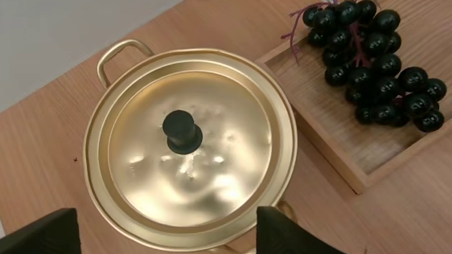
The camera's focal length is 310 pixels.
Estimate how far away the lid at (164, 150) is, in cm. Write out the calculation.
Actual span ≈ 16.5 cm
Edges: (84, 150), (295, 150)
Apparent span = 295 - 84 = 211 px
Depth = focal length × actual span / apparent span = 310 × 16.5 / 211 = 24.2 cm
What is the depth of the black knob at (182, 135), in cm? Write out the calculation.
Actual span ≈ 3.4 cm
Edges: (168, 113), (193, 151)
Apparent span = √((193 - 168)² + (151 - 113)²) = 45 px
Depth = focal length × actual span / apparent span = 310 × 3.4 / 45 = 23.4 cm
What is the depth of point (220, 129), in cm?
24.1
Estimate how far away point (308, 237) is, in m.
0.086
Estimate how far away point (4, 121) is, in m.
0.372
